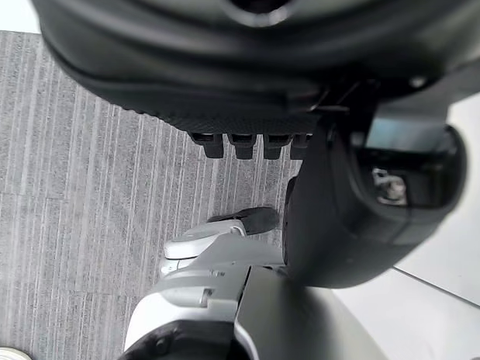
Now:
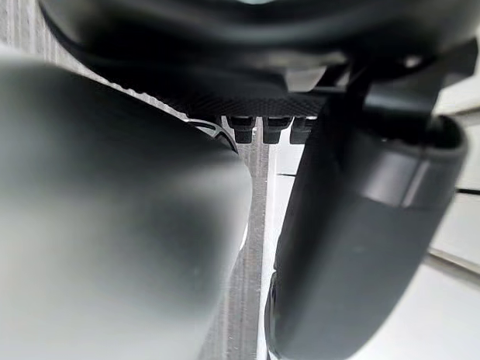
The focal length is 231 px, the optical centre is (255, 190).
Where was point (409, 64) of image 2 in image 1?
moved
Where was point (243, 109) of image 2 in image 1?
on the gripper
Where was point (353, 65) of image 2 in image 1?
moved
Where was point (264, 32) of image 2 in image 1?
moved
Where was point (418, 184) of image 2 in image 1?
moved
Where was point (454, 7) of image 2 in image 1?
on the gripper
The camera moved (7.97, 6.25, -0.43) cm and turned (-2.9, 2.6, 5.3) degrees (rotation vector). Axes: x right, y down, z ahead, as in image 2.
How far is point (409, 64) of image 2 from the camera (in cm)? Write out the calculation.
In image 1: it moved, so can't triangulate
Depth ~ 4.6 cm
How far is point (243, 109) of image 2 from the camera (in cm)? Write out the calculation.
In image 1: it moves with the camera, so can't triangulate
Depth ~ 6.7 cm
